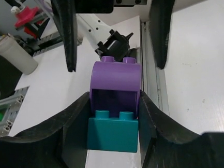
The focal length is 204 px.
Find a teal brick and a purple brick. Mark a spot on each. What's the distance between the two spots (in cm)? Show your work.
Teal brick: pixel (113, 130), depth ≈ 12.6 cm
Purple brick: pixel (115, 76), depth ≈ 13.0 cm
Difference across the image ≈ 3.4 cm
Depth difference = 13.0 − 12.6 = 0.4 cm
Total distance = √(difference across the image² + depth difference²) = √(3.4² + 0.4²) = 3.4 cm
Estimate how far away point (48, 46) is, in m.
1.111
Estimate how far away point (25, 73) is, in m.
0.923
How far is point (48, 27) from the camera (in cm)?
120.6
